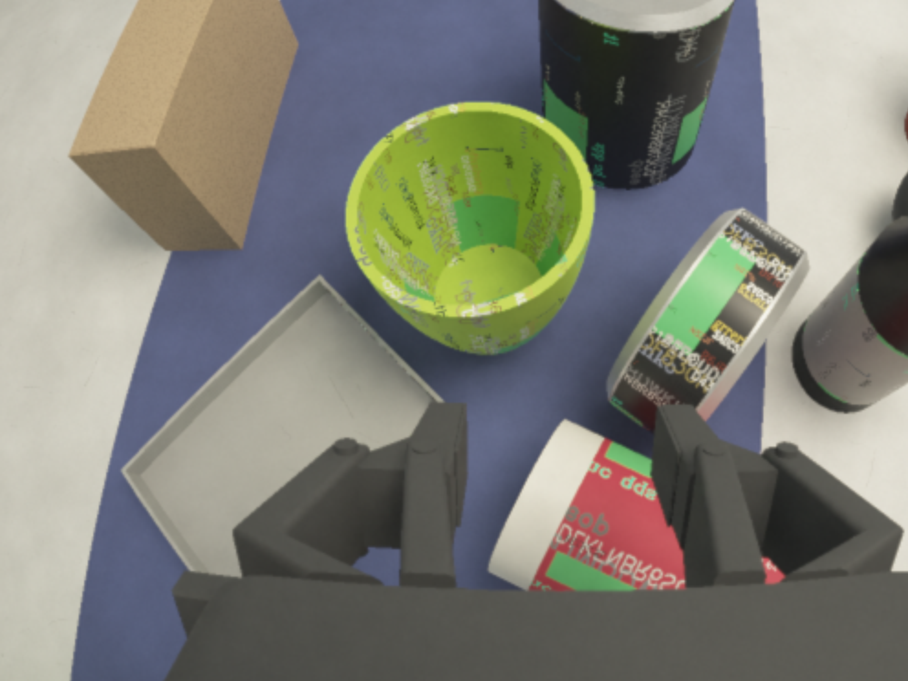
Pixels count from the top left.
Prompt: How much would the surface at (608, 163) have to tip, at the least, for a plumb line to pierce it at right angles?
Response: 90°

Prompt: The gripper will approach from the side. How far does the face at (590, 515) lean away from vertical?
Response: 89°

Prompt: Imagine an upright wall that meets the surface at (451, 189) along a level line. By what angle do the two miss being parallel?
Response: 11°

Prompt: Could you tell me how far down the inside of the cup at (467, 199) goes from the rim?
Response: 8cm

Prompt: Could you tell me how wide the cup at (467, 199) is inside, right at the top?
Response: 7cm

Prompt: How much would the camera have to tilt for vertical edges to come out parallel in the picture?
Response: 69°

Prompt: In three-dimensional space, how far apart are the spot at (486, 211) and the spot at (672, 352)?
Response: 11cm

